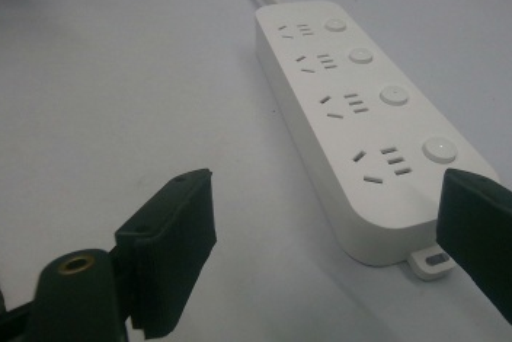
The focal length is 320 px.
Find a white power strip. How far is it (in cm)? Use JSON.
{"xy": [380, 144], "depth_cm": 14.2}
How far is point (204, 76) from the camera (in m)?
0.230
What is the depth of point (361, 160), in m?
0.136
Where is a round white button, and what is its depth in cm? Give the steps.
Location: (440, 149)
Endpoints: (425, 142), (454, 157)
Size in the image = sqrt((454 - 425)**2 + (157 - 142)**2) = 33 px
Actual size ~ 1.4 cm
Distance = focal length * actual size / size in the image = 320 * 1.4 / 33 = 13.6 cm
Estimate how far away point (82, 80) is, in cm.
22.2
